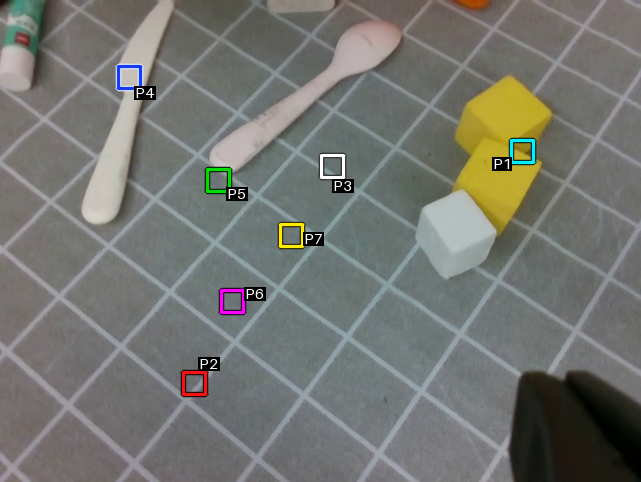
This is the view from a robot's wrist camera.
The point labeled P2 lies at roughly 334 millimetres from the camera.
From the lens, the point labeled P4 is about 408 millimetres away.
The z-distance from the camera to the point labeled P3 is 383 millimetres.
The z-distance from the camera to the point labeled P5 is 380 millimetres.
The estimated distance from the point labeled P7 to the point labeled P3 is 54 millimetres.
